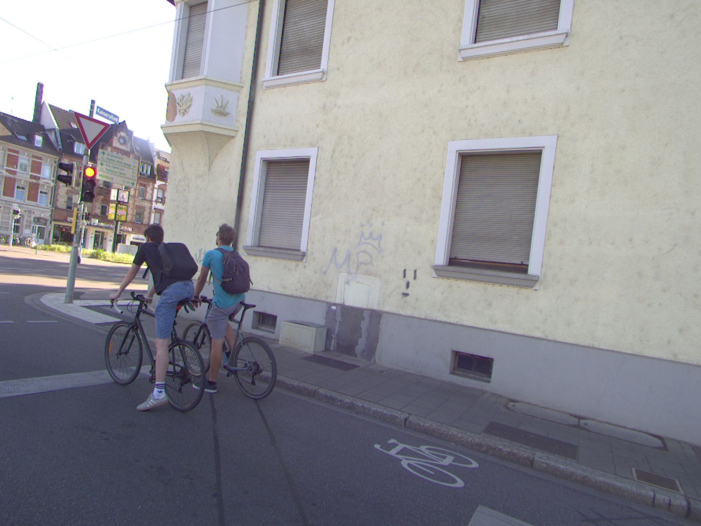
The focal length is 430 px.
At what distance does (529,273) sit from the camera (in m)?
6.28

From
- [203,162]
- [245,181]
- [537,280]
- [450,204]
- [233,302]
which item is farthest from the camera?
[203,162]

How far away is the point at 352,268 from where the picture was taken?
300 inches

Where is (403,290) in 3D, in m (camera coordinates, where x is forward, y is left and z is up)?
(7.15, -0.86, -0.44)

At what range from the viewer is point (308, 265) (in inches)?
318

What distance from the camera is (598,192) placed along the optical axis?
5.94m

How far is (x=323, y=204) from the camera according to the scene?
800 centimetres

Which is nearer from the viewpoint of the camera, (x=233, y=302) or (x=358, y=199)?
(x=233, y=302)

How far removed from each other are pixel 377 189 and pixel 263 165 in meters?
2.73

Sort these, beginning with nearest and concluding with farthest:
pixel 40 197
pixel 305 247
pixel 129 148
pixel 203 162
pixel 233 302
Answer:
pixel 233 302, pixel 305 247, pixel 203 162, pixel 40 197, pixel 129 148

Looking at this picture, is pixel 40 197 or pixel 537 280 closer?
pixel 537 280

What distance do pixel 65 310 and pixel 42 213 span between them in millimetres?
53937

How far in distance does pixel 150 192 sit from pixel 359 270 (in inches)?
2591

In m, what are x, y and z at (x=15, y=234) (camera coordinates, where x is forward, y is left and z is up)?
(49.97, 39.96, 3.23)

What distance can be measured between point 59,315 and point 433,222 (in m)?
7.61

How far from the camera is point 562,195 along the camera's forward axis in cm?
616

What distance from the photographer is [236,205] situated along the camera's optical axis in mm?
9031

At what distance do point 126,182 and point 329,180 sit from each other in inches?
235

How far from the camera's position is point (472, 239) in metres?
6.83

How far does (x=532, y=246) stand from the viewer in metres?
6.29

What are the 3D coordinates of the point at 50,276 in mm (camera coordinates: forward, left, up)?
(15755, 11271, -499)

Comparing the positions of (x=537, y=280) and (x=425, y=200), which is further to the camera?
(x=425, y=200)

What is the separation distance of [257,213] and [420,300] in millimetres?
3874
